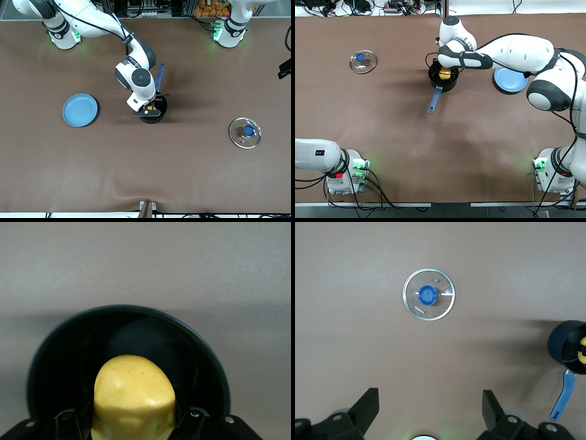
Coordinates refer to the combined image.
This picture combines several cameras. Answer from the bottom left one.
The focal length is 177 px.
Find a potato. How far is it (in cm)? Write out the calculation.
Pixel: (134, 392)
Opposite edges: (94, 397), (175, 397)
Size in the image = 175 - 94 = 81 px
True size ~ 6.3 cm
Distance from the camera = focal length * true size / size in the image = 177 * 6.3 / 81 = 13.8 cm
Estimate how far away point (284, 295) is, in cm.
19.5
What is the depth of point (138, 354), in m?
0.215
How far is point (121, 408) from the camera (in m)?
0.126
